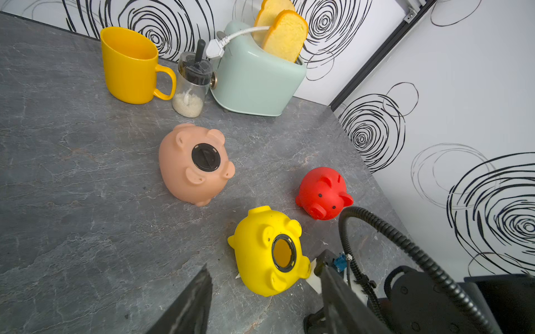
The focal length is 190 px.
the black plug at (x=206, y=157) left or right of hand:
Left.
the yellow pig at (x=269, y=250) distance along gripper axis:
11.6 centimetres.
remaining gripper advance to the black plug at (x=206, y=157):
19.7 centimetres.
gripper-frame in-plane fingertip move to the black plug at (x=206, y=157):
Left 8.9 centimetres, down 2.5 centimetres.
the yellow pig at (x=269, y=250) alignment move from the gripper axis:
Right 0.5 centimetres, down 11.7 centimetres.
